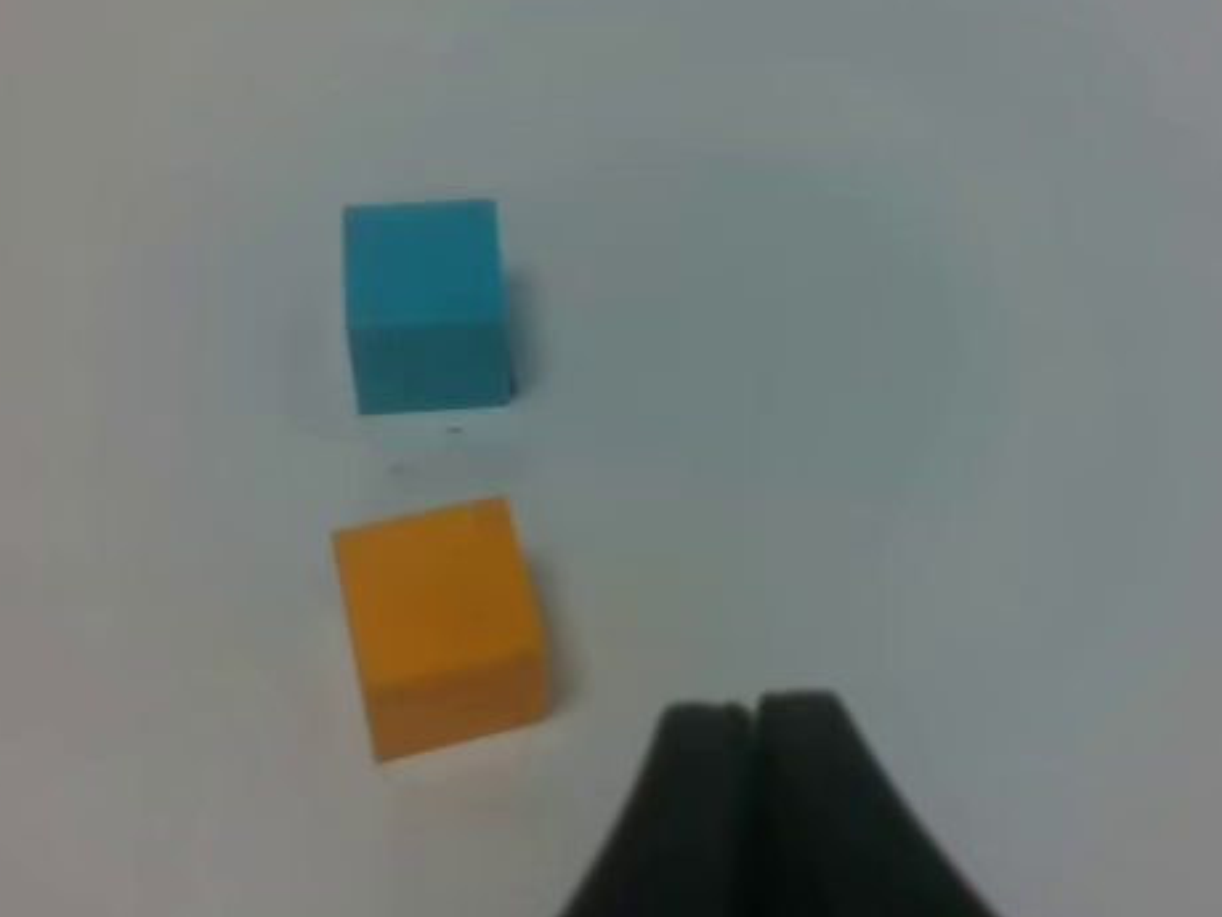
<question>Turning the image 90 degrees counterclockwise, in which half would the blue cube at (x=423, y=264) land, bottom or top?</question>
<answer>bottom</answer>
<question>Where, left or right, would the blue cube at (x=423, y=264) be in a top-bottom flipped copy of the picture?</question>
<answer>left</answer>
